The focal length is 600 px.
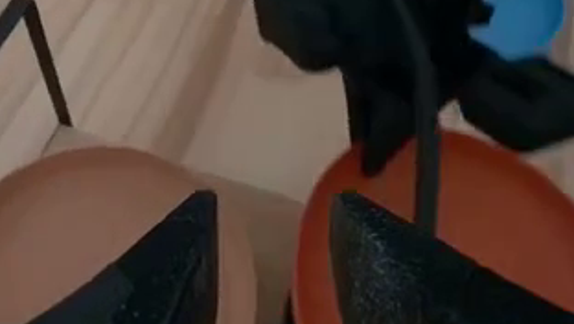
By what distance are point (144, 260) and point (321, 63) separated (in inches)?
7.91

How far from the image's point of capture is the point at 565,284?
1.259 feet

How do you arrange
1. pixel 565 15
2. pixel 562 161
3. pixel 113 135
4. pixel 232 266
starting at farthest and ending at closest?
pixel 565 15 > pixel 562 161 > pixel 113 135 > pixel 232 266

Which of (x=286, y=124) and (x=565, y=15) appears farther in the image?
(x=565, y=15)

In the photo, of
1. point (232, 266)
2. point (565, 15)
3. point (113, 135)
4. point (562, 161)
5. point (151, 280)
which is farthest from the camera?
point (565, 15)

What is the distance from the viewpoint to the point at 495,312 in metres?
0.067

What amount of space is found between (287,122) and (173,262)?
1.421ft

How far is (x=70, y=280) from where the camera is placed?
1.223 feet

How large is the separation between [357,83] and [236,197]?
0.145 metres

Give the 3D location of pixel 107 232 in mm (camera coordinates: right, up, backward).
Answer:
(-118, -46, -384)

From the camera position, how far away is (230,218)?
0.376 meters

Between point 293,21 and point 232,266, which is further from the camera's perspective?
point 232,266

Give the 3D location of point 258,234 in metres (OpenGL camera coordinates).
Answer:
(-0.021, -0.049, -0.409)

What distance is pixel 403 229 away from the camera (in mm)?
90

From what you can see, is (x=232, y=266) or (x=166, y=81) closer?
(x=232, y=266)

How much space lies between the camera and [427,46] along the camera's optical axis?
27.1 centimetres

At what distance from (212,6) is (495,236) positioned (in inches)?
12.75

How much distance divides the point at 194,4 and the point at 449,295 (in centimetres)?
52.3

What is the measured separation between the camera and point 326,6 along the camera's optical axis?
25.4cm

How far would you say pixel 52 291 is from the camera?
0.366 meters

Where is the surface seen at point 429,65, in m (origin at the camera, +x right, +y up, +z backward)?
(0.063, 0.044, -0.272)

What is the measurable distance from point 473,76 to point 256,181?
238mm

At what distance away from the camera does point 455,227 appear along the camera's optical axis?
15.77 inches
